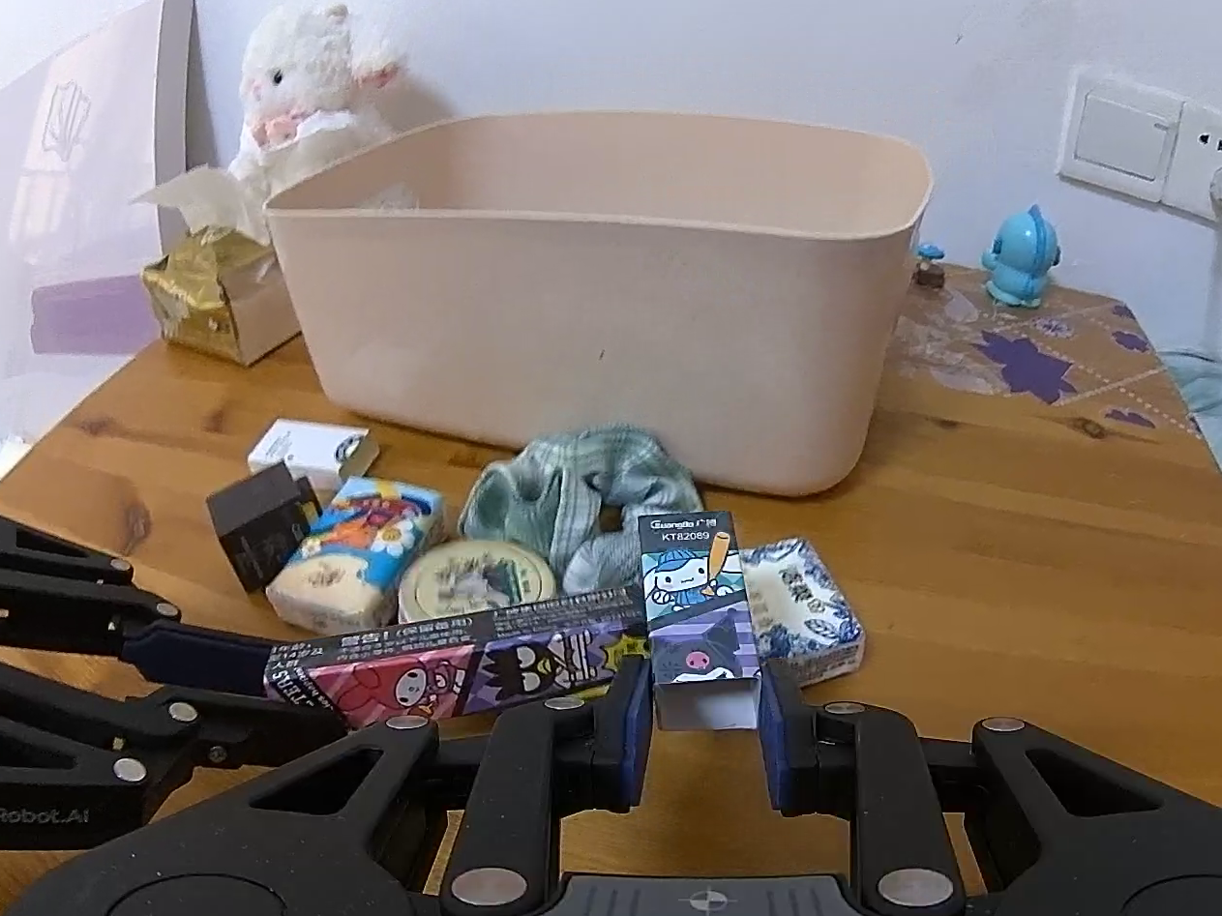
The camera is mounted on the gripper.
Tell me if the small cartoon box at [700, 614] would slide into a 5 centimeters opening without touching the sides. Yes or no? Yes.
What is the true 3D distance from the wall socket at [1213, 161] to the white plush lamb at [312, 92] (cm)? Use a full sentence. distance from the wall socket to the white plush lamb is roughly 68 centimeters
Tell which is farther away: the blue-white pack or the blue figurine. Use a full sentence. Out of the blue-white pack and the blue figurine, the one further from the camera is the blue figurine.
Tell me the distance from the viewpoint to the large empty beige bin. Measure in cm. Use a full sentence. The camera is separated from the large empty beige bin by 24 centimeters.
